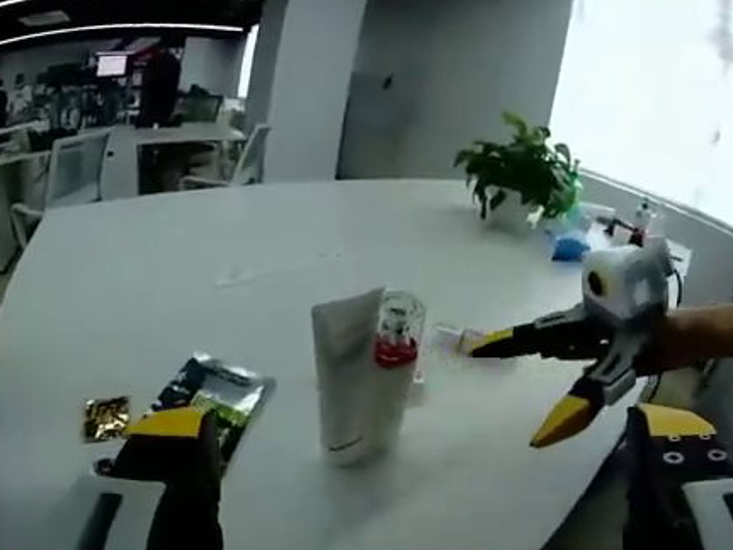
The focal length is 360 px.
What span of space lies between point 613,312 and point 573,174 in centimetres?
104.0

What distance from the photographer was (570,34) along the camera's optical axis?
1859mm

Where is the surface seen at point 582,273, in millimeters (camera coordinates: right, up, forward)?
(192, -1, 281)

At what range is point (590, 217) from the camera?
1.428 meters

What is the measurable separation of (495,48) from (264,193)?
2.421 m

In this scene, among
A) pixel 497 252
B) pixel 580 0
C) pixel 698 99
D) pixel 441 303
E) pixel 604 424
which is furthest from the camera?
pixel 580 0

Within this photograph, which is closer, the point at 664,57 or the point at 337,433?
the point at 337,433

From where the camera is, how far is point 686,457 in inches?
2.16

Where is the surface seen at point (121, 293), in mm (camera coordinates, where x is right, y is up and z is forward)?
(-417, -39, 505)

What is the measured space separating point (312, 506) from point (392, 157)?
3547mm

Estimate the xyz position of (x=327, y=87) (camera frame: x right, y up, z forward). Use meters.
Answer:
(-0.394, 1.622, 2.856)

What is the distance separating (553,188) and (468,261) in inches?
16.19

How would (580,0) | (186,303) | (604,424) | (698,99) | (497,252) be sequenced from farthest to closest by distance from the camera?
(580,0), (698,99), (497,252), (186,303), (604,424)

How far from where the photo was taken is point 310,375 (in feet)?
1.410

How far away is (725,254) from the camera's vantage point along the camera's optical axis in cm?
135.8

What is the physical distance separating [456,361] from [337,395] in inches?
10.03

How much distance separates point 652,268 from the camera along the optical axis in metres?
0.220

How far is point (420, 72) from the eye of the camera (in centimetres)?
300.5

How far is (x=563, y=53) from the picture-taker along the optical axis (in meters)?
1.937

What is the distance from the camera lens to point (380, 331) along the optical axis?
288 millimetres

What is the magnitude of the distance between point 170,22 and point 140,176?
165.53 inches

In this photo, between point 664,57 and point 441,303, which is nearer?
point 441,303
